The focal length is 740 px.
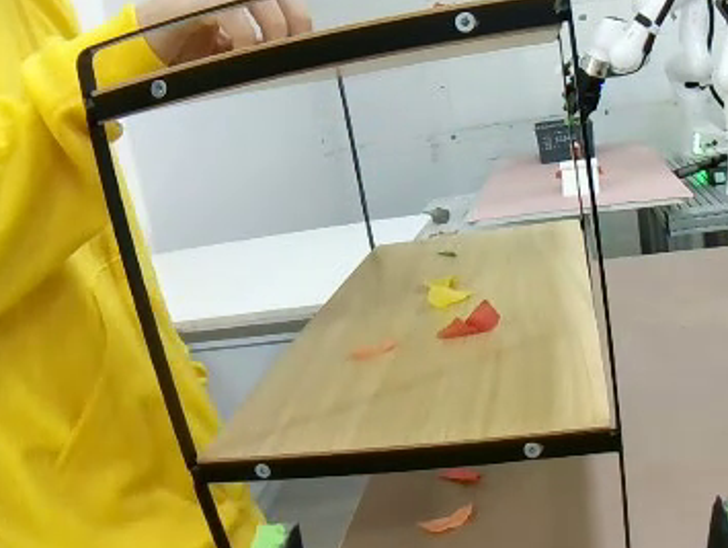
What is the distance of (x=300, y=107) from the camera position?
3207 mm

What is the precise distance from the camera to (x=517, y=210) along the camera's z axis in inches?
75.36

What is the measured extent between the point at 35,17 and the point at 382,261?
15.19 inches

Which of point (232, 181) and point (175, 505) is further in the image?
point (232, 181)

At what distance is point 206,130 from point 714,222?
1.595 metres

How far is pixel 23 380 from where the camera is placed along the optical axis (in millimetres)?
504

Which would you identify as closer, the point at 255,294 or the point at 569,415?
the point at 569,415

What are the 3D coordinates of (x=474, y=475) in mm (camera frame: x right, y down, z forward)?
(88, 162, 580)

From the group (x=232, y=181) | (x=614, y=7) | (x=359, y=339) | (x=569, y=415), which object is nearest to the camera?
(x=569, y=415)

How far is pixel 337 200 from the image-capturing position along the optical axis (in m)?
3.520

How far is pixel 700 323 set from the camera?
77.0 centimetres

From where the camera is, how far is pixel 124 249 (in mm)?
322

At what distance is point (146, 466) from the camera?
58.9 cm

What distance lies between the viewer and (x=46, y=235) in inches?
16.87

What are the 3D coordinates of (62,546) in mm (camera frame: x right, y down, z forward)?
(-239, 207, 519)

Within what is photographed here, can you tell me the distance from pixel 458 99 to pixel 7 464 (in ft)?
10.899

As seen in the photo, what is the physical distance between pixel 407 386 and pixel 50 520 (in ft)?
1.055

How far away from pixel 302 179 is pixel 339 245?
65.39 inches

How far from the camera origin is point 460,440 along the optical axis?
31.6 cm

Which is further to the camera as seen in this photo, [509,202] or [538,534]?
[509,202]

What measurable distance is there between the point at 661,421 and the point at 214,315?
32.16 inches

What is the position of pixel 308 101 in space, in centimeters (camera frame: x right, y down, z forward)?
(-26.1, -78.4, 333.0)

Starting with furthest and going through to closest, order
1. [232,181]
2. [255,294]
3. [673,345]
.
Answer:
[232,181] → [255,294] → [673,345]
